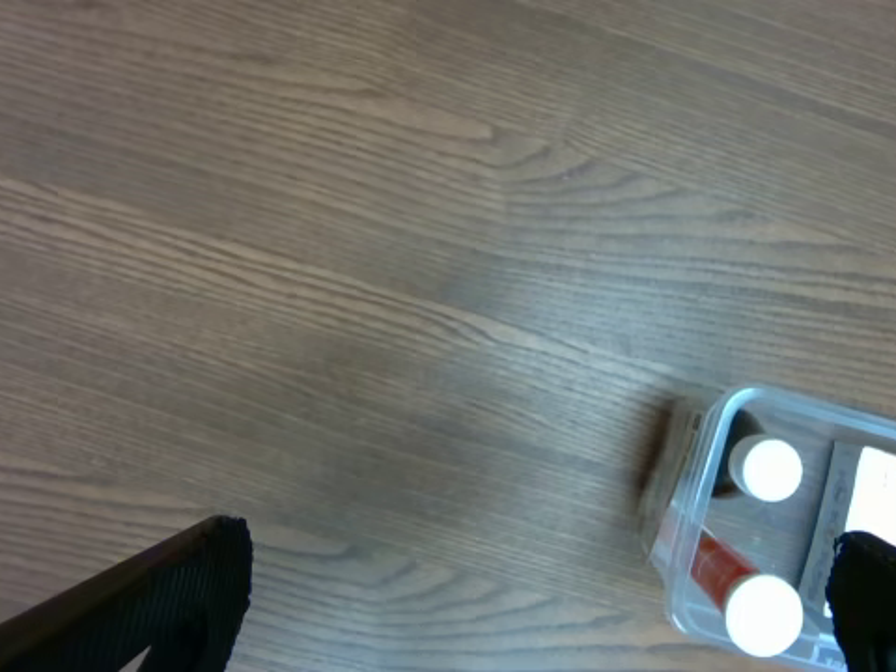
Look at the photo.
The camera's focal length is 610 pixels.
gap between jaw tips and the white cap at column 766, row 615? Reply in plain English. From the fingertips, the distance to the white cap at column 766, row 615 comes to 8.4 in.
